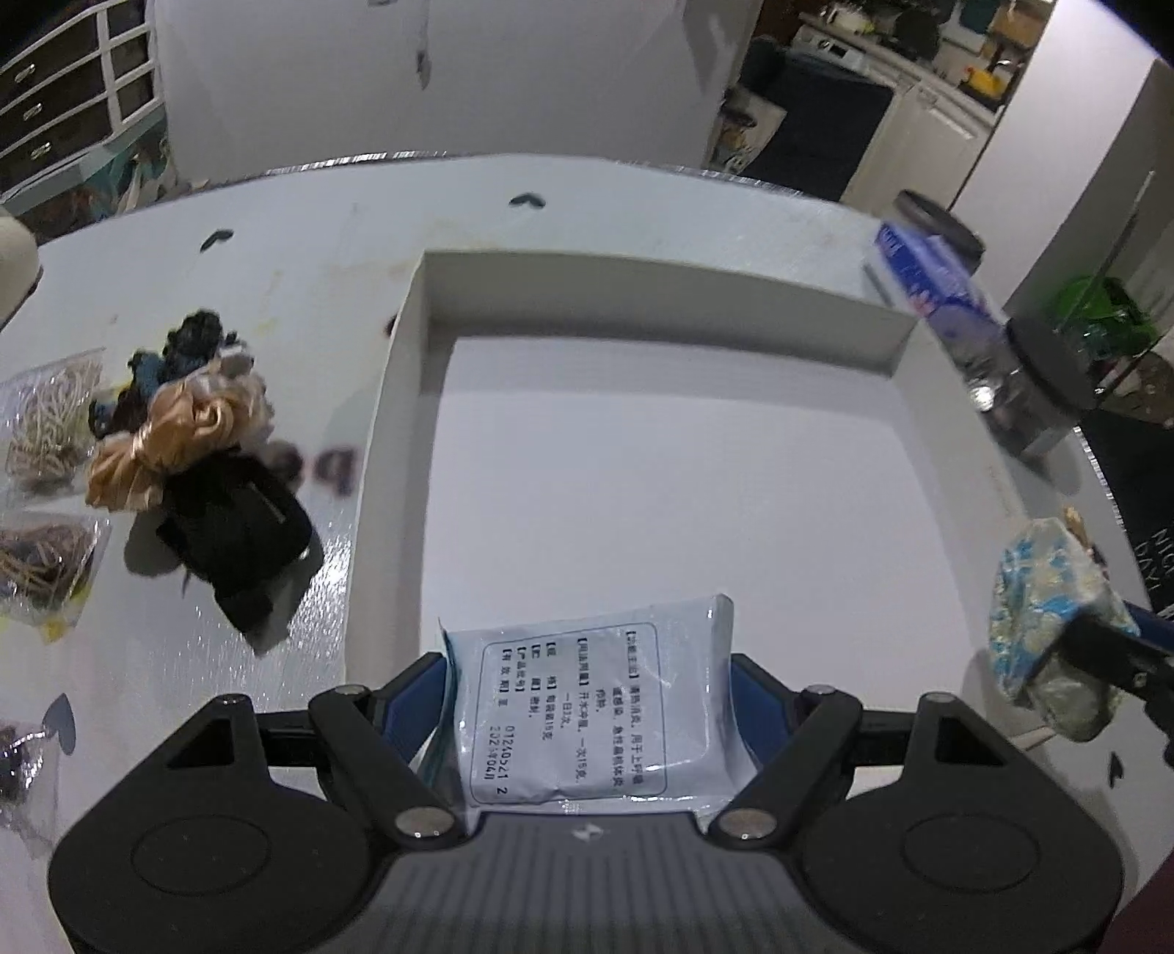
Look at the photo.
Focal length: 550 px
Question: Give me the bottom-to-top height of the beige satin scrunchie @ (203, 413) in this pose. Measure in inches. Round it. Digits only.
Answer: 3

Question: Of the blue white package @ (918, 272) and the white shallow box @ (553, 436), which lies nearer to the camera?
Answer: white shallow box

